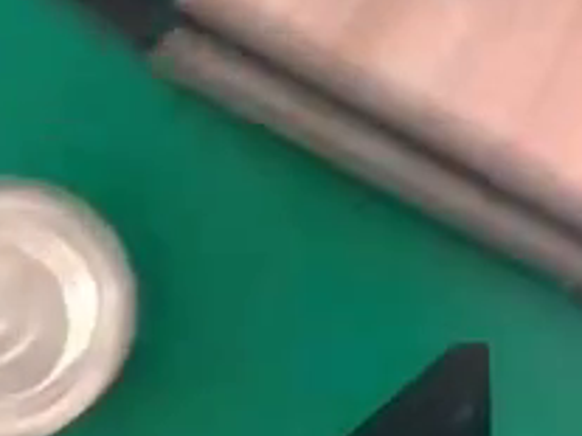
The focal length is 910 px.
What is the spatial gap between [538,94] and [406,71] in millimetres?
47

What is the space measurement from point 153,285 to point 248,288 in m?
0.035

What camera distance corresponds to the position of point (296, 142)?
0.357 meters

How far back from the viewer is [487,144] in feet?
1.034

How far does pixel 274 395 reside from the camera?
364mm

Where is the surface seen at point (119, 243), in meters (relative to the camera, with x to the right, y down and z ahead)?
(-0.061, 0.010, 0.370)

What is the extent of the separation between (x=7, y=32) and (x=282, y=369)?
16.3 cm

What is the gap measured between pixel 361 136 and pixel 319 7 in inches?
1.83

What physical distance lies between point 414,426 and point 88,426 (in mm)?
307

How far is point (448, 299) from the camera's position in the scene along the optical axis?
359 mm

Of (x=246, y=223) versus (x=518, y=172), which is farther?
(x=246, y=223)

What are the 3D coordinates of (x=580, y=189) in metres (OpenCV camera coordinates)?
(0.101, -0.010, 0.311)

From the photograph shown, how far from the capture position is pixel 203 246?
1.206ft

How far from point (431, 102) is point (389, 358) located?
0.344 ft

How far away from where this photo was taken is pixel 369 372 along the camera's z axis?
0.361 metres

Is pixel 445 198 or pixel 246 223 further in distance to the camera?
pixel 246 223

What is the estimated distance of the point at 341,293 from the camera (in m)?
0.362

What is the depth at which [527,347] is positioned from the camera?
13.99 inches

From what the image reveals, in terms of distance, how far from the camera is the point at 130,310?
1.091 ft

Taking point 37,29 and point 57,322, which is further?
point 37,29

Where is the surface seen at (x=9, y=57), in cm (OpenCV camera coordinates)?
(-10.1, -6.0, 37.6)
